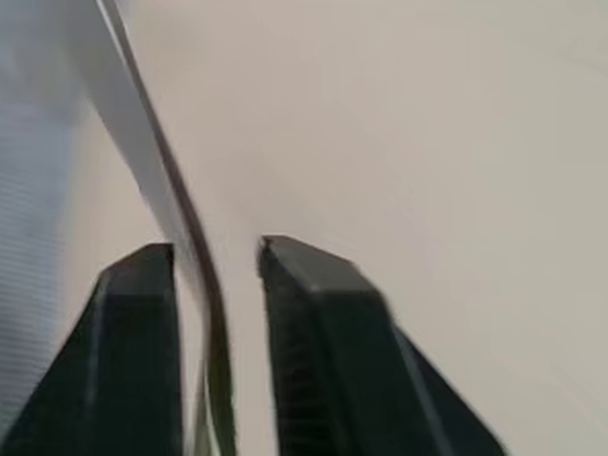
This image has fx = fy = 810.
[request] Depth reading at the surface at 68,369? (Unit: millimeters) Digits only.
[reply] 68
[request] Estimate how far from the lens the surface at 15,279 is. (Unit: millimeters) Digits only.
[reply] 149
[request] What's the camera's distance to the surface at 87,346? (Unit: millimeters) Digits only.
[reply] 70
